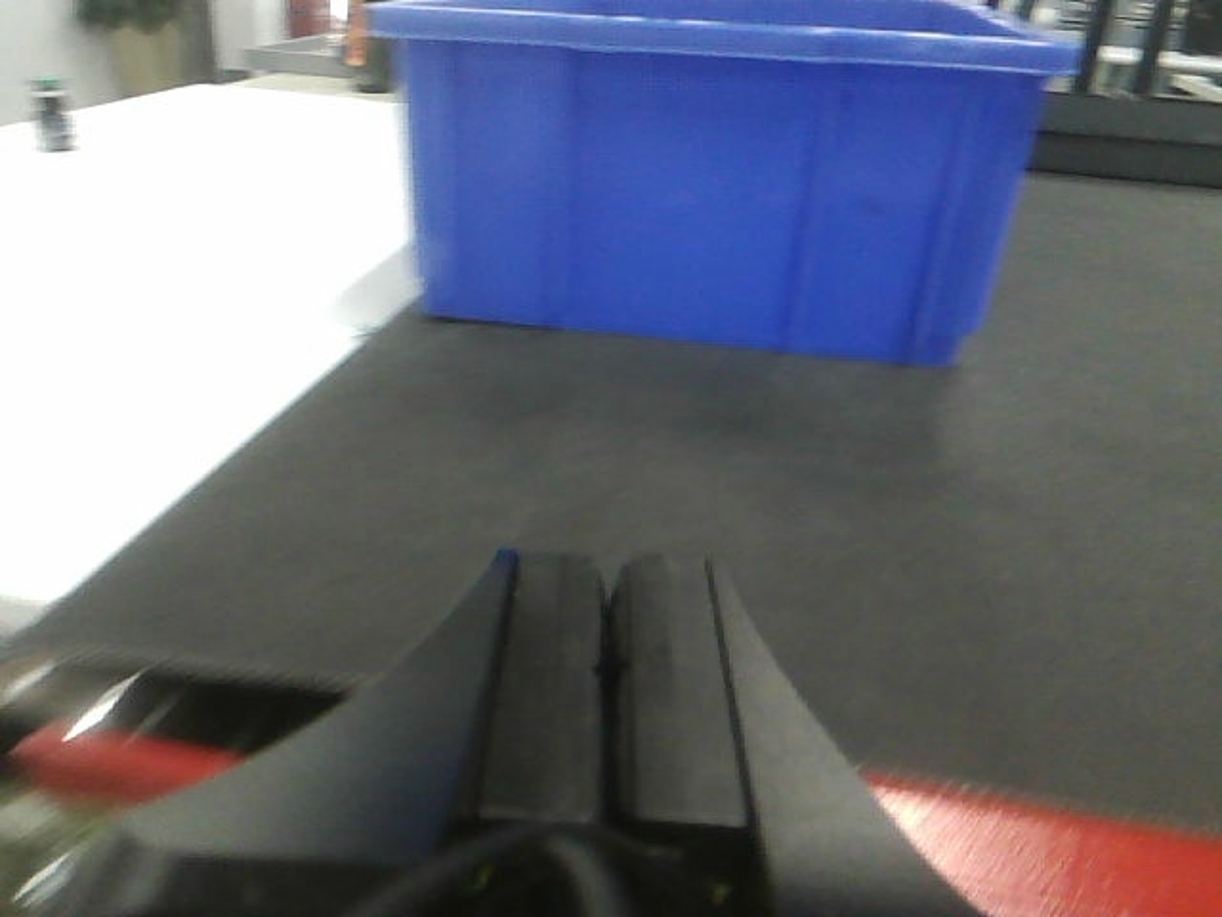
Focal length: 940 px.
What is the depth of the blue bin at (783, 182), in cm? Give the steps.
True size ≈ 31.5 cm
Edges: (413, 182), (1016, 182)
Size in the image = 1016 - 413 = 603 px
Distance = focal length · true size / size in the image = 940 · 31.5 / 603 = 49.1 cm
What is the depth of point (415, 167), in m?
0.52
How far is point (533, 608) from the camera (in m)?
0.11
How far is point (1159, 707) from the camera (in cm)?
29.7
